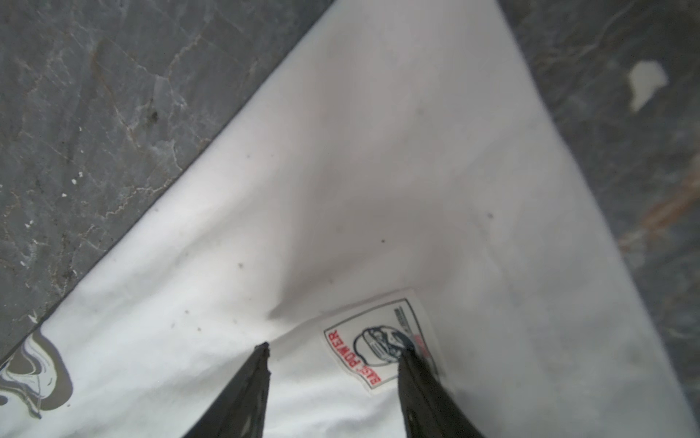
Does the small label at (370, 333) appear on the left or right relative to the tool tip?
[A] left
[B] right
[B] right
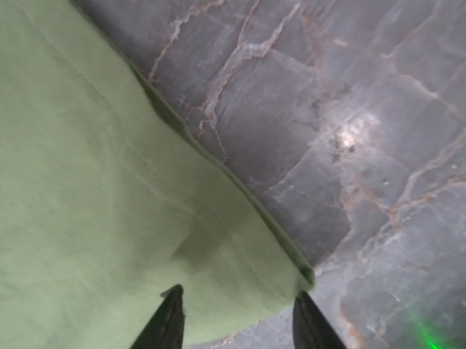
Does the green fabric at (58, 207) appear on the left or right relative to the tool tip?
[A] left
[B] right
[A] left
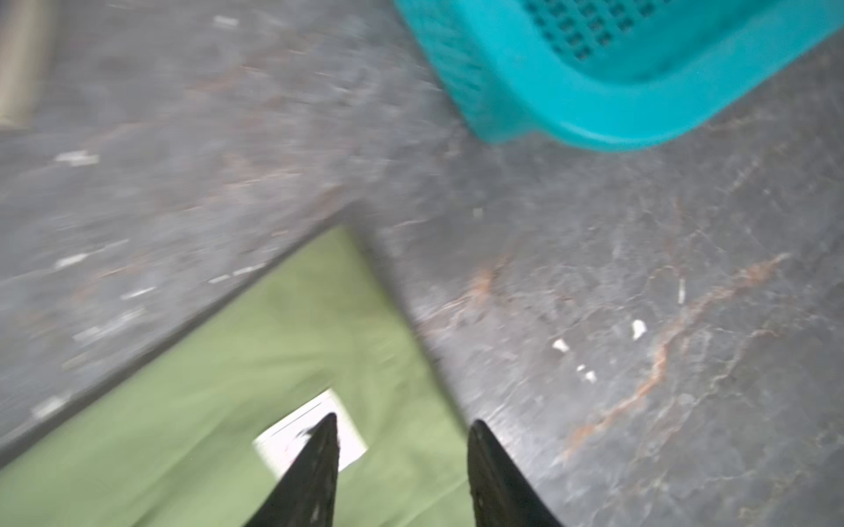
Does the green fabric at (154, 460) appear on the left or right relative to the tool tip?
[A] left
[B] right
[A] left
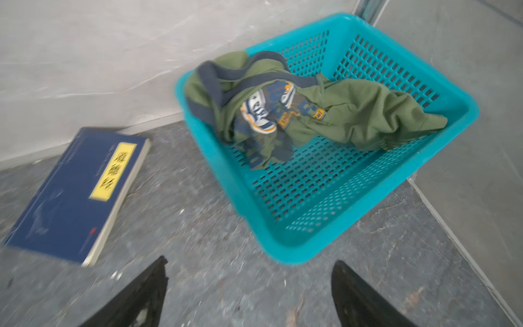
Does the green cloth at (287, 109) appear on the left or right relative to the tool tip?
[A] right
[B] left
[A] right
